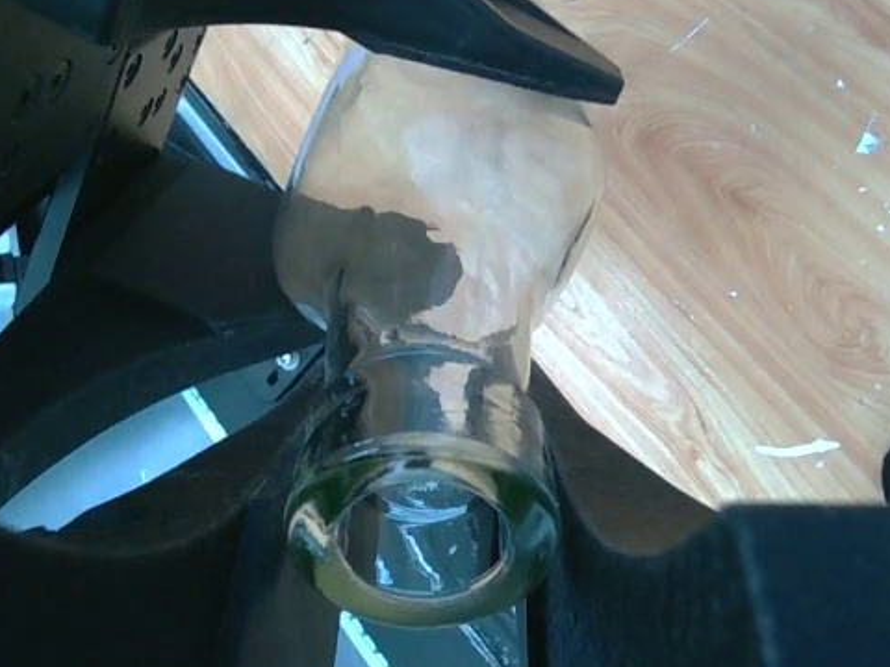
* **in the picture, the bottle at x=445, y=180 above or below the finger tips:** above
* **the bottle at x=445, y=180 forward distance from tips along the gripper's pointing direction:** 1.1 centimeters
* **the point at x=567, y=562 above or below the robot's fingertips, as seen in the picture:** below
